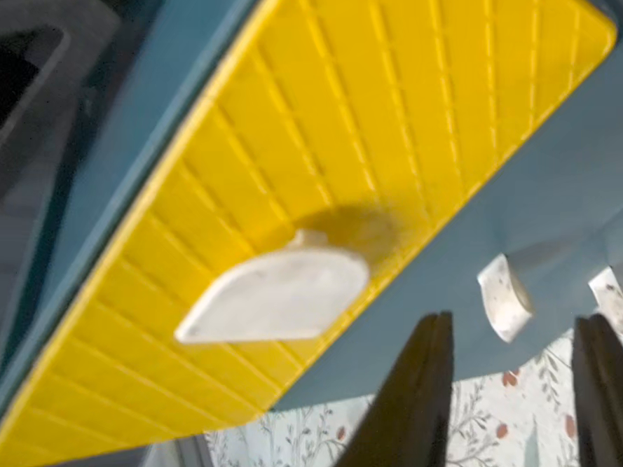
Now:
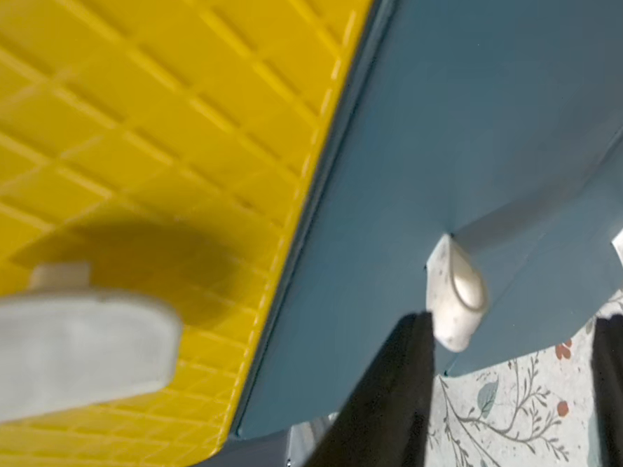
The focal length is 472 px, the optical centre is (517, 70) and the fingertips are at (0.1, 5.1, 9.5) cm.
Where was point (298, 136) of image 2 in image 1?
[482, 170]
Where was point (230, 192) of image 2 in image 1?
[426, 199]
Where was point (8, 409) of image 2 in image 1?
[236, 331]
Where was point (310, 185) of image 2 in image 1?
[465, 203]
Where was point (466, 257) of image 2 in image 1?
[514, 274]
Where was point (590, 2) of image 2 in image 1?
out of view
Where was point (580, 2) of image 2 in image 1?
out of view
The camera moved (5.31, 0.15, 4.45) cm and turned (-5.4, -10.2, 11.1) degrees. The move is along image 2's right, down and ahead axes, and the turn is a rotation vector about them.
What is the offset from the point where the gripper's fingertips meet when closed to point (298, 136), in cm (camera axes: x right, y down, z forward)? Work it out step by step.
Same point in image 1: (482, 170)
Lens distortion: small
Corrected for the turn = (482, 170) rotated by (5.4, 10.2, -11.1) degrees = (581, 122)
Disparity in x = 581 - 298 = 283 px
Pixels from centre = 581 - 517 = 64 px
Depth = (focal length · move right - pixels from centre · move ahead) / disparity = (472 · 5.31 - 64 · 4.45) / 283 = (2506.32 - 284.8) / 283 = 2221.52 / 283 = 7.8 cm
Right of the camera = (x - centre x) · depth / focal length = (298 - 517) · 7.8 / 472 = -3.6 cm
Down from the camera = (y - centre y) · depth / focal length = (136 - 70) · 7.8 / 472 = 1.1 cm
From the fingertips = (right, down, depth) - fingertips = (-3.6, 1.1, 7.8) - (0.1, 5.1, 9.5) = (-3.7, -4.0, -1.7) cm
If I closed now, would that point be between the fingertips? no
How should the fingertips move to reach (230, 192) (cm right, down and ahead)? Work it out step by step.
Same point in image 1: (426, 199)
Lens distortion: small
Corrected for the turn = (426, 199) rotated by (5.4, 10.2, -11.1) degrees = (533, 158)
Disparity in x = 533 - 230 = 303 px
Pixels from centre = 533 - 517 = 16 px
Depth = (focal length · move right - pixels from centre · move ahead) / disparity = (472 · 5.31 - 16 · 4.45) / 303 = (2506.32 - 71.2) / 303 = 2435.12 / 303 = 8.0 cm
Right of the camera ≈ -4.9 cm
Down from the camera ≈ 1.9 cm
From the fingertips = (right, down, depth) - fingertips = (-4.9, 1.9, 8.0) - (0.1, 5.1, 9.5) = (-5.0, -3.2, -1.5) cm
If I closed now, would that point be between the fingertips? no
